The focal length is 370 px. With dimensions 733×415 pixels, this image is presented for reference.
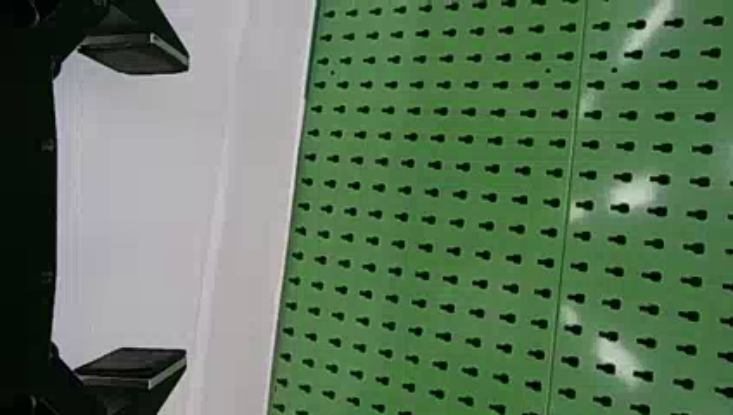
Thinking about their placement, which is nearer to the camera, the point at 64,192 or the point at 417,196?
the point at 64,192

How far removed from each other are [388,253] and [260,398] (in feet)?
1.193

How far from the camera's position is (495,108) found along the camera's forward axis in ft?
2.110

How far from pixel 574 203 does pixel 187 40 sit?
60.9 centimetres

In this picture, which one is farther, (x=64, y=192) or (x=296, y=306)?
(x=296, y=306)

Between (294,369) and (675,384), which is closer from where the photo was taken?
(675,384)

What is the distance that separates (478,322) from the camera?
0.621m

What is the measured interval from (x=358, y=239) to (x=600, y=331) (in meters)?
0.422

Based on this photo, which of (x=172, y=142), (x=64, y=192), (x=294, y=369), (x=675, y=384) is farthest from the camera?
(x=294, y=369)

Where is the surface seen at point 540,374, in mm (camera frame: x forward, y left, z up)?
(585, -271, -258)

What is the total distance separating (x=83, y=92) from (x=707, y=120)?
82.5 centimetres

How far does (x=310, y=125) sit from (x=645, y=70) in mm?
578

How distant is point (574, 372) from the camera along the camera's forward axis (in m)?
0.571

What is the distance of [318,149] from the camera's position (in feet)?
2.422

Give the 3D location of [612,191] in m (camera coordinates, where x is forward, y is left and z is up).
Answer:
(0.579, -0.382, 0.031)

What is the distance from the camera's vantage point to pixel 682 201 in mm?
550

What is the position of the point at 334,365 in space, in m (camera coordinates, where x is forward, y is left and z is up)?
(0.709, 0.064, -0.295)

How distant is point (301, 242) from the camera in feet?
2.400

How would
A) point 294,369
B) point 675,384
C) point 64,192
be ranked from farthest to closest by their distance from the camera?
1. point 294,369
2. point 675,384
3. point 64,192

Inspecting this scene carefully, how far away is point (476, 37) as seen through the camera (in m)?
0.663

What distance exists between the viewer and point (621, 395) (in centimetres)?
54.9

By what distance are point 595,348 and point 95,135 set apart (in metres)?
0.715

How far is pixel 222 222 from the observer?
56.2 centimetres
